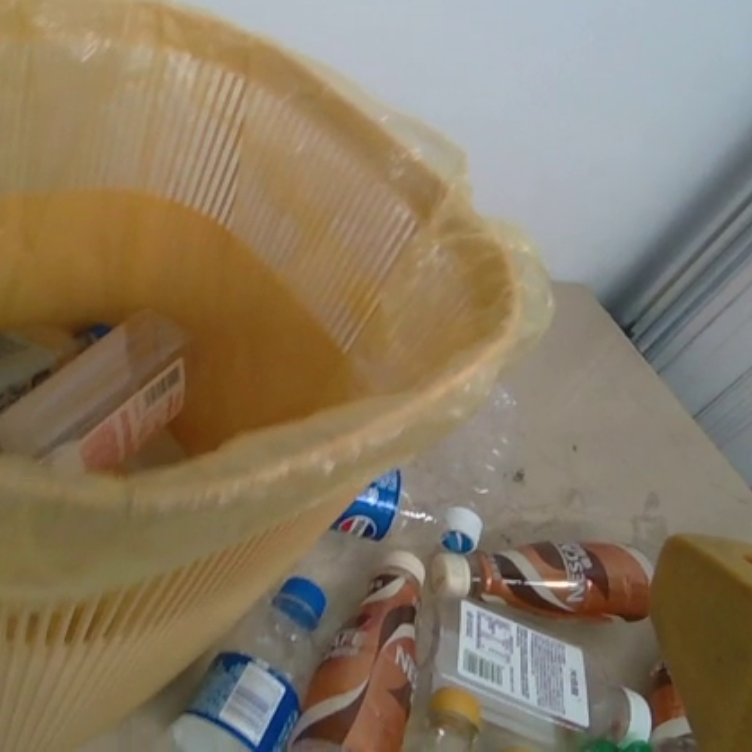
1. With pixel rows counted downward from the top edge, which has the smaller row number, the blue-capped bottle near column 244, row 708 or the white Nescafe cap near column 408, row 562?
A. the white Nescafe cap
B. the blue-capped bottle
A
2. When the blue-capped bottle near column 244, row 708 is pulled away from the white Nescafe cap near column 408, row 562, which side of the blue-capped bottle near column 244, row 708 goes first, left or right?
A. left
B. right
A
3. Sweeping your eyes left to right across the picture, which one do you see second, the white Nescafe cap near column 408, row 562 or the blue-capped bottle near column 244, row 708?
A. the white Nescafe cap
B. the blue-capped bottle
A
